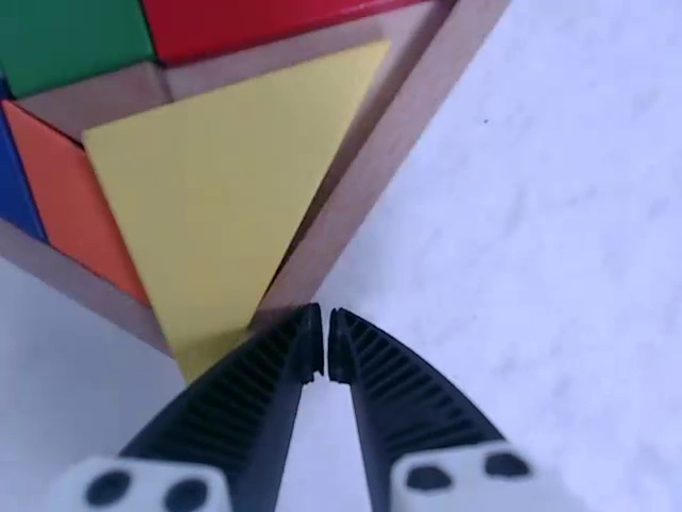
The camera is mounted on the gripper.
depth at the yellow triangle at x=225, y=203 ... 121 millimetres
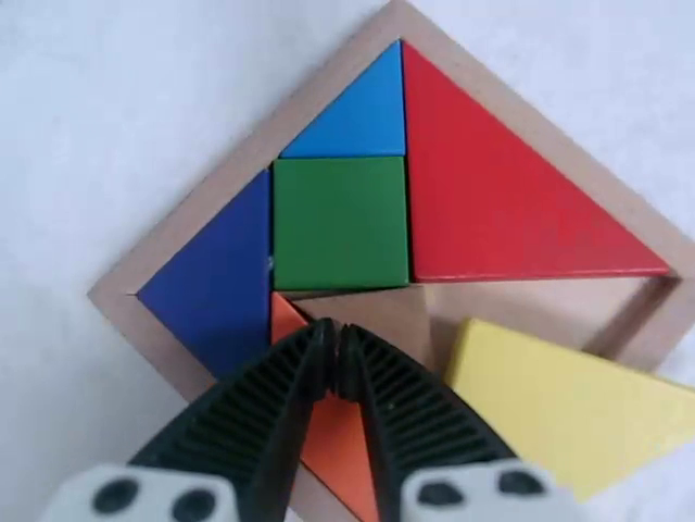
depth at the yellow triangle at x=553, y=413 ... 119 millimetres
